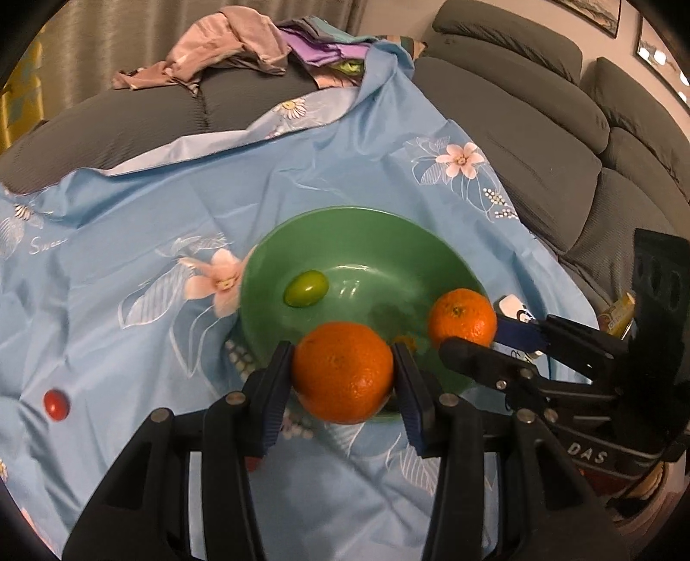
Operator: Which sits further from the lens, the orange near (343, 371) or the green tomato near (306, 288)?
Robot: The green tomato.
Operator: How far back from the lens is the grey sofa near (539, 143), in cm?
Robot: 49.9cm.
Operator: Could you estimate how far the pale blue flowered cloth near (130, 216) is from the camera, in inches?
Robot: 12.0in.
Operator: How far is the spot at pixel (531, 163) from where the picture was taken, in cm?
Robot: 50.7cm.
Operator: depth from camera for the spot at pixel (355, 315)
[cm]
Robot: 27.2cm.
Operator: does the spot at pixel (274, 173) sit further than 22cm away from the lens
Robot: Yes.
